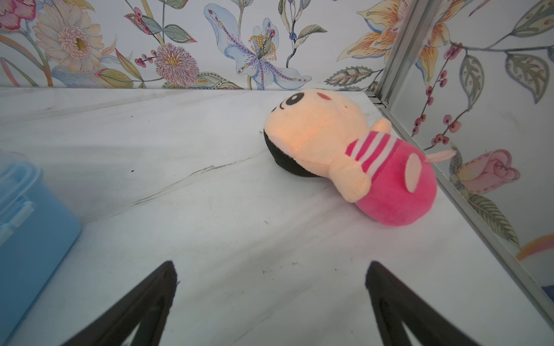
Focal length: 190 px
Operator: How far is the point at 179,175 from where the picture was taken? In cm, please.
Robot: 24.2 cm
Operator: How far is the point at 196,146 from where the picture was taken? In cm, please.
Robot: 28.1 cm
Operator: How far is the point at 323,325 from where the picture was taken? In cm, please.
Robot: 14.5 cm
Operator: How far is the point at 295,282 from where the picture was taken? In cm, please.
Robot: 16.4 cm
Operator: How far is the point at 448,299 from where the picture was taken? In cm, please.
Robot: 15.9 cm
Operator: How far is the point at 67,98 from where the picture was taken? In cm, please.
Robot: 36.5 cm
